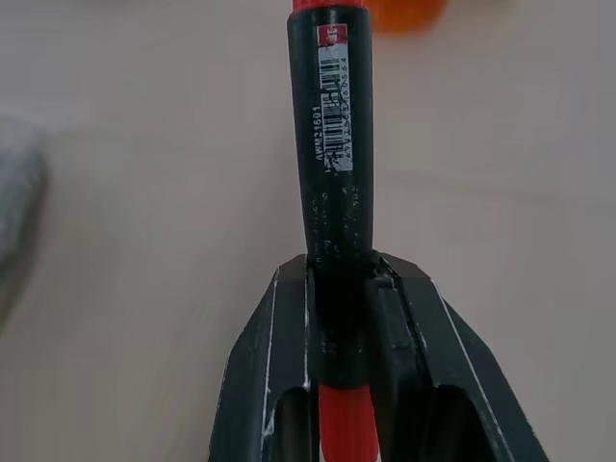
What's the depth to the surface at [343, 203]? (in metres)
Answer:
0.080 metres.
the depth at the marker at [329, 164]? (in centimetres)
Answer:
7.8 centimetres.
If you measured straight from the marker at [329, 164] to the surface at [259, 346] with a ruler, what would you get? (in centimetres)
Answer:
3.8 centimetres.
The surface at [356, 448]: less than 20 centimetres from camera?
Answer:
Yep.
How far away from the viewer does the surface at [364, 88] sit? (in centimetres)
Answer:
7.6 centimetres.
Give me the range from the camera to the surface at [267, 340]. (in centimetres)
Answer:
6.4 centimetres.
